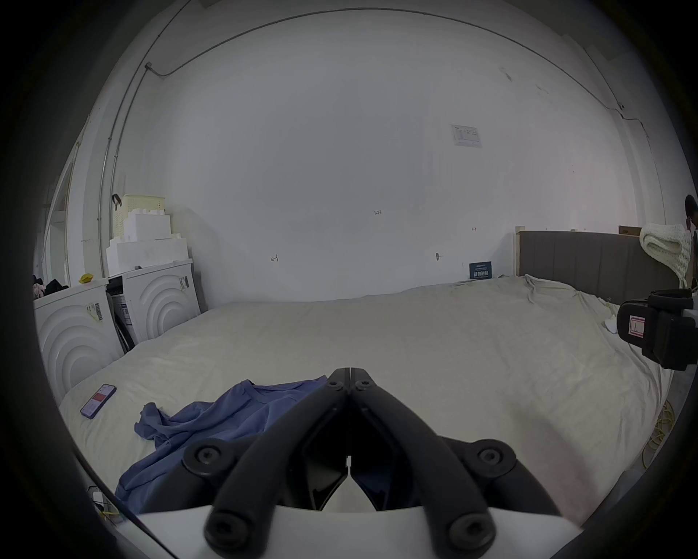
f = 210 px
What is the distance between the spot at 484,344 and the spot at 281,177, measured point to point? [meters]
That's roughly 1.279 m.
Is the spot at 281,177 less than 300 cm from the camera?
Yes
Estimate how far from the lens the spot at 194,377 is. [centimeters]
Looks like 41.7 cm.
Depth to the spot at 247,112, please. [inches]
It's 39.3 in away.
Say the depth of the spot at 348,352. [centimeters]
It's 54.7 cm away.
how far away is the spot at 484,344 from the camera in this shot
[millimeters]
It's about 468 mm away.
